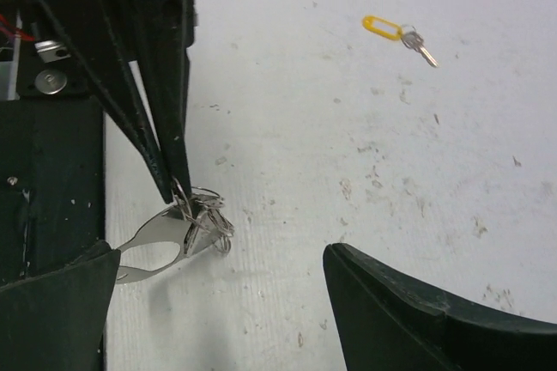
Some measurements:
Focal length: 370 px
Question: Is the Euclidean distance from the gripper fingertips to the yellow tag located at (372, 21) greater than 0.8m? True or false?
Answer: false

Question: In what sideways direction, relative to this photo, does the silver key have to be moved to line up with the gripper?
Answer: left

